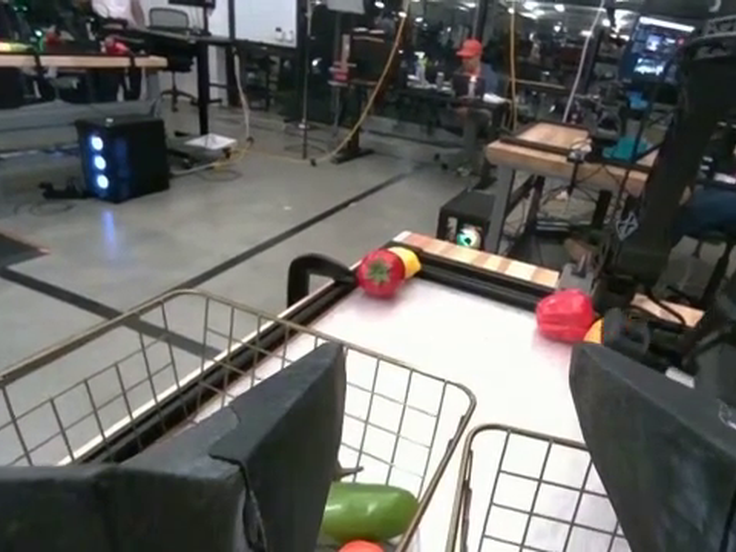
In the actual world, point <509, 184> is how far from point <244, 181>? 8.6 feet
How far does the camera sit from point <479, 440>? 1.6 feet
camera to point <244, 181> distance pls 13.4 feet
